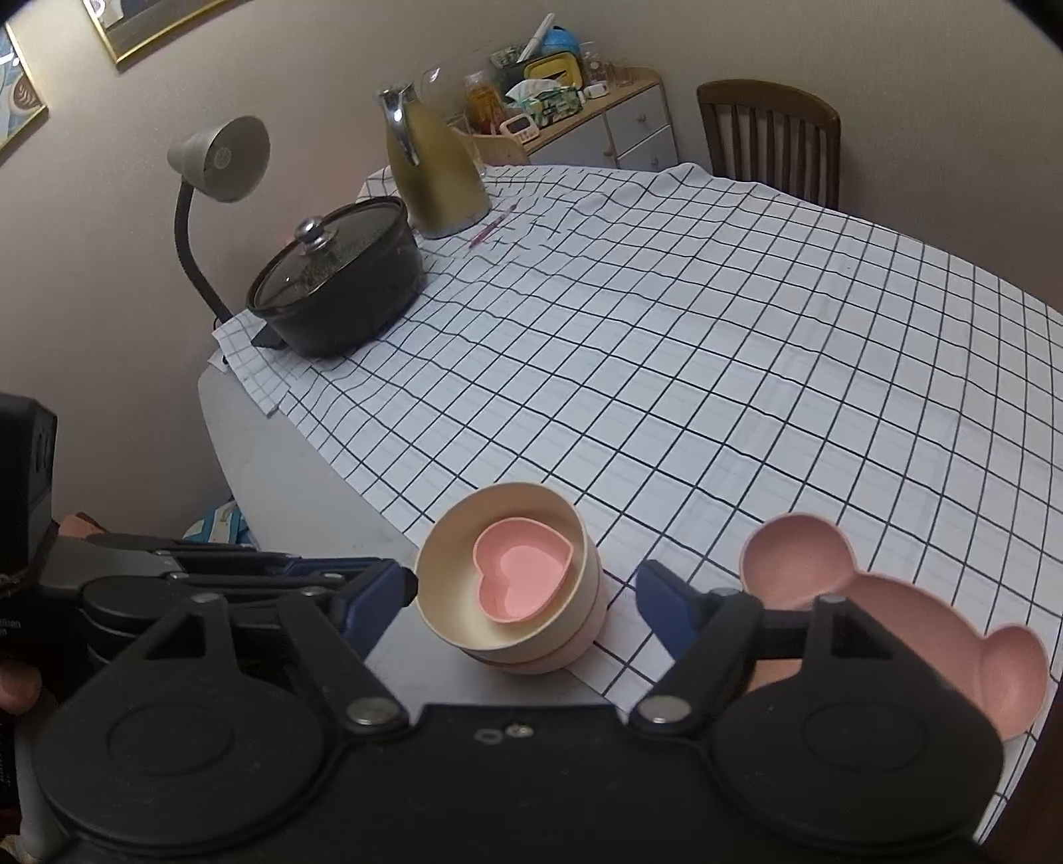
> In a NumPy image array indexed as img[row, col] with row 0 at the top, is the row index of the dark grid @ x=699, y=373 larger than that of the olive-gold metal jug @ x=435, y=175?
yes
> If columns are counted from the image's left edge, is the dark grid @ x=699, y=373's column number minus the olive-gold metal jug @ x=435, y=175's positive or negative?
positive
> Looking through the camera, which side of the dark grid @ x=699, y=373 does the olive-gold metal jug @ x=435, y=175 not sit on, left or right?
right
